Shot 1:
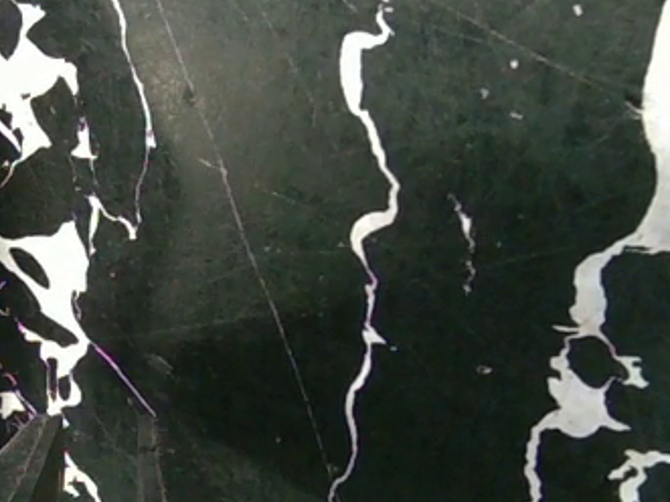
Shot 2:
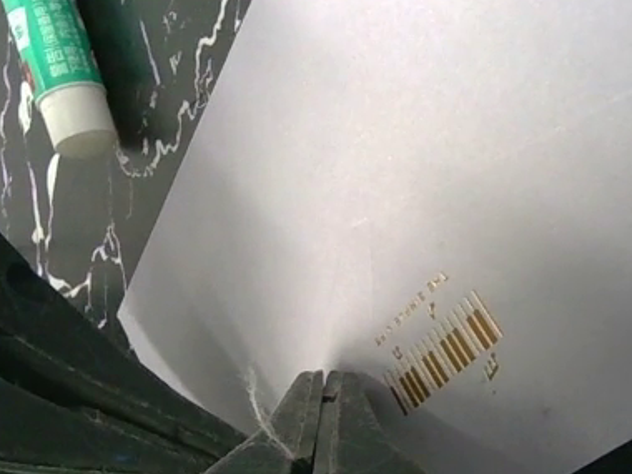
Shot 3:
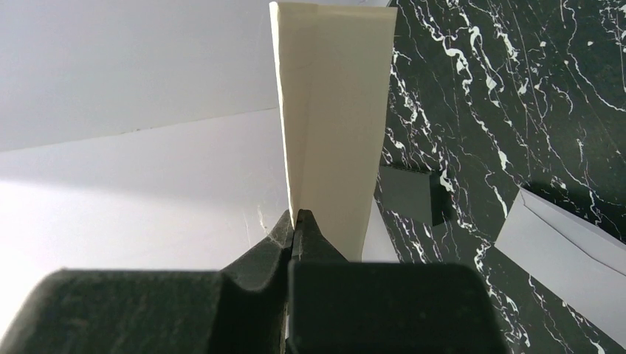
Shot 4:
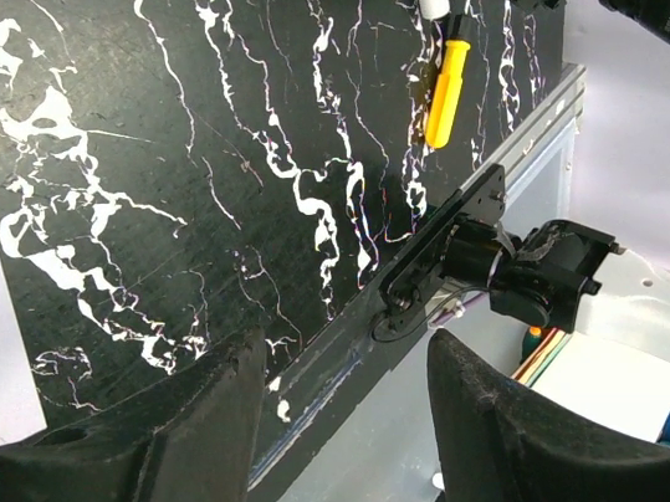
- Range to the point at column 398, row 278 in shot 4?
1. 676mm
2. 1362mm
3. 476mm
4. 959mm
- 3
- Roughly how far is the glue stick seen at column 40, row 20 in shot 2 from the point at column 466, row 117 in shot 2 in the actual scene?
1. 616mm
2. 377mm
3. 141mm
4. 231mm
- 3
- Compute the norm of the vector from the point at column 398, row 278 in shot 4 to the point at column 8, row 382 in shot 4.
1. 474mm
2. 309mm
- 2
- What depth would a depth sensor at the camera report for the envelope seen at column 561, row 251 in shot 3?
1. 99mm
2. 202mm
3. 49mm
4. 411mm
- 4
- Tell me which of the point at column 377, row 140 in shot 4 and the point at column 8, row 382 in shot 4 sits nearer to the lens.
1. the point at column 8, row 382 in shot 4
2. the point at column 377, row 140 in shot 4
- 1
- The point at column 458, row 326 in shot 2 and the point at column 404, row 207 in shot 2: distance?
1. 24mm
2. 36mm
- 1
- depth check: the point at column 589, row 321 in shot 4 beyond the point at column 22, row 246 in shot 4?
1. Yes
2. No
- 1
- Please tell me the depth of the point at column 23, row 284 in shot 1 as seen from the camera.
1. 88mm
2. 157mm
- 2
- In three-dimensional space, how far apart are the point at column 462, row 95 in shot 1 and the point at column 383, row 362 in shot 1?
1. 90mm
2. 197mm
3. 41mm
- 3
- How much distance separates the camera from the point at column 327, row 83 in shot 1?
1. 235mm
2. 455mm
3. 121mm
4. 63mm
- 3
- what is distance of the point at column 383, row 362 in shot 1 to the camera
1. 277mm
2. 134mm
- 2
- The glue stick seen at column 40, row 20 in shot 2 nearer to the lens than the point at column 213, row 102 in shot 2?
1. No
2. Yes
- 1
